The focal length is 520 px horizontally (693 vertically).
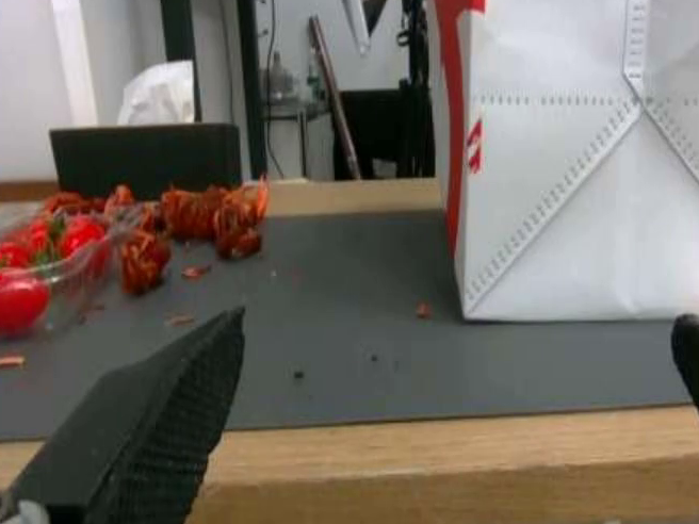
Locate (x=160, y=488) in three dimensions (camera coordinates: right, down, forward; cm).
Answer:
(-3.1, 2.8, 8.7)

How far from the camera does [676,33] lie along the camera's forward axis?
0.26 m

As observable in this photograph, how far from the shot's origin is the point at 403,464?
191 millimetres

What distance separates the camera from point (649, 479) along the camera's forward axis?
6.87 inches

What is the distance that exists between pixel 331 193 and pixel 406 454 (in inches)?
22.00

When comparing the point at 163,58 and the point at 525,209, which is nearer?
the point at 525,209

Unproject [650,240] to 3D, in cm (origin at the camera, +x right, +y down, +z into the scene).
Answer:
(17.0, -1.0, 27.1)

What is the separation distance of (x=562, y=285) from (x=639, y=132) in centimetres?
7.6

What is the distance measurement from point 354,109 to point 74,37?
6.827 ft

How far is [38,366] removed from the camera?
30.2cm

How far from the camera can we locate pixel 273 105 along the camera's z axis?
6.271 ft

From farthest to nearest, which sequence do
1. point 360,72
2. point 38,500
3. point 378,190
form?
point 360,72
point 378,190
point 38,500

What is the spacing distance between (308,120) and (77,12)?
1.39 metres

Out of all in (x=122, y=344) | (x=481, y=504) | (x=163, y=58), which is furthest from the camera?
(x=163, y=58)

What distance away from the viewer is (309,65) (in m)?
2.78

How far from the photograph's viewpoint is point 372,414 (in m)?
0.22

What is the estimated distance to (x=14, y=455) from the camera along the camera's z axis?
0.23 m

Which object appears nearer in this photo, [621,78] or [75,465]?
[75,465]

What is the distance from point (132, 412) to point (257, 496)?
11.6 centimetres

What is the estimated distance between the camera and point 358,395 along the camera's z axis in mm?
239

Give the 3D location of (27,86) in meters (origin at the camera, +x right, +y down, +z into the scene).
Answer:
(-0.464, -0.190, 0.814)

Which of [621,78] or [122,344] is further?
[122,344]

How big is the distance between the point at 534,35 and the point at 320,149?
7.470ft
